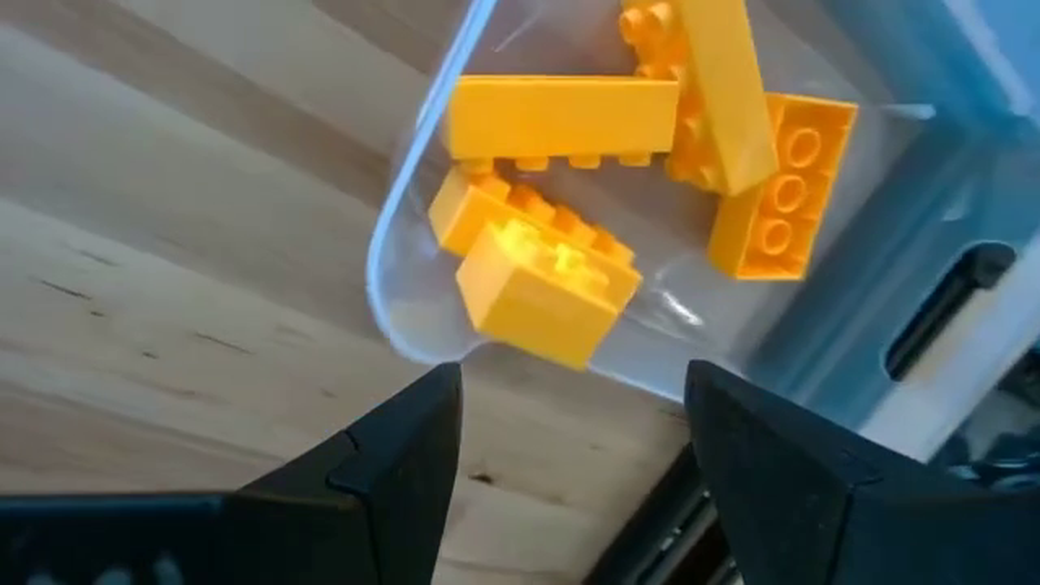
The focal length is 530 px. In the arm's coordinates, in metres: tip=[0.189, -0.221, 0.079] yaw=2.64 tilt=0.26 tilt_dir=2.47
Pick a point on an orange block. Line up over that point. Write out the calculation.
Orange block: at (478, 202)
Spot straight below the gripper: (536, 315)
Error right in the image ≈ -0.011 m
Error up in the image ≈ 0.027 m
Image right, in the arm's axes = (cos(yaw), sin(yaw)) = (cos(2.64), sin(2.64)) = (-0.877, 0.481)
Image up, in the arm's axes = (-sin(yaw), cos(yaw)) = (-0.481, -0.877)
Move = error right * image right + error up * image up = -0.011 * (-0.877, 0.481) + 0.027 * (-0.481, -0.877) = (-0.003, -0.029) m
Goal = tip + move = (0.189, -0.221) + (-0.003, -0.029) = (0.186, -0.250) m
Distance to move = sqrt((-0.003)^2 + (-0.029)^2) = 0.029 m
Lined up before the move (within 0.02 m)? 0.029 >= 0.02, so no
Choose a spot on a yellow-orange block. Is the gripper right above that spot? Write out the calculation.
Yellow-orange block: at (532, 286)
Spot straight below the gripper: (536, 315)
Error right in the image ≈ -0.002 m
Error up in the image ≈ 0.009 m
Image right, in the arm's axes = (cos(yaw), sin(yaw)) = (cos(2.64), sin(2.64)) = (-0.877, 0.481)
Image up, in the arm's axes = (-sin(yaw), cos(yaw)) = (-0.481, -0.877)
Move = error right * image right + error up * image up = -0.002 * (-0.877, 0.481) + 0.009 * (-0.481, -0.877) = (-0.003, -0.009) m
Goal = tip + move = (0.189, -0.221) + (-0.003, -0.009) = (0.186, -0.230) m
Distance to move = sqrt((-0.003)^2 + (-0.009)^2) = 0.009 m
Lined up (within 0.02 m)? 0.009 < 0.02, so yes
